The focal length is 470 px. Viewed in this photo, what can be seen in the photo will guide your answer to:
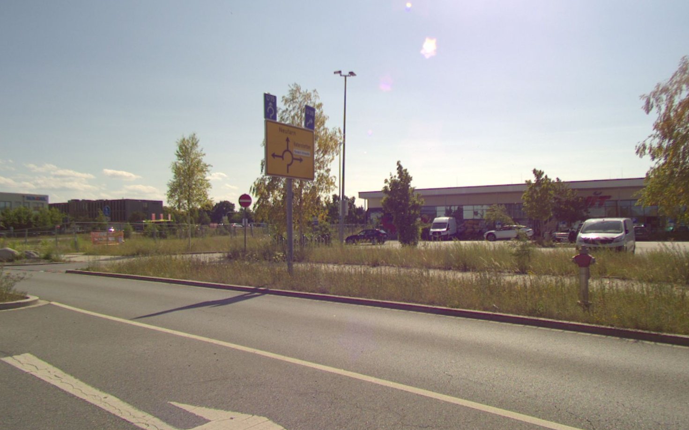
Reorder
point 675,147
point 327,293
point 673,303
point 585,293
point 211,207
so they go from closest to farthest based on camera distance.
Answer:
1. point 673,303
2. point 585,293
3. point 327,293
4. point 675,147
5. point 211,207

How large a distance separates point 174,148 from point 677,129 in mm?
23658

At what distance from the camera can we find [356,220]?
63833 mm

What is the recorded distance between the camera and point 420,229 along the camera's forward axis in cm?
2444

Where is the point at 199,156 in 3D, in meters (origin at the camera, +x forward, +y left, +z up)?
(27.11, 8.46, 3.33)

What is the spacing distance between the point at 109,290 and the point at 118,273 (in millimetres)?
4039

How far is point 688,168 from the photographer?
38.7 ft

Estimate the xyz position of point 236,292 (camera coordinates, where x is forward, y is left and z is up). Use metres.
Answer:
(10.88, 2.53, -1.77)

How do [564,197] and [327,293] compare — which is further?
[564,197]

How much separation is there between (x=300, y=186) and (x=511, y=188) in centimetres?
4107

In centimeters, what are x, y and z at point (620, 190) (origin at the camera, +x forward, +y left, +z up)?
(5462, -3190, 273)

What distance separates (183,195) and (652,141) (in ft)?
72.0

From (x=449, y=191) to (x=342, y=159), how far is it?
35.0 m

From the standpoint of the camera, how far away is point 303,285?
10.7 meters

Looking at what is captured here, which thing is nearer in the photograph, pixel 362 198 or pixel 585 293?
pixel 585 293

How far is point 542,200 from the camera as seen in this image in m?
35.8

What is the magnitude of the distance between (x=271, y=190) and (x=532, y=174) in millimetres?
24346

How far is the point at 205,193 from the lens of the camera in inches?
1068

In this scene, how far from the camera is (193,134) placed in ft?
89.3

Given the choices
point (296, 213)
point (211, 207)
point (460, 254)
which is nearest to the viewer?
point (460, 254)

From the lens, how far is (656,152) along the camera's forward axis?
507 inches

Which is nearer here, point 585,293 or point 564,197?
point 585,293

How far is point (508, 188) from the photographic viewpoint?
56178 millimetres
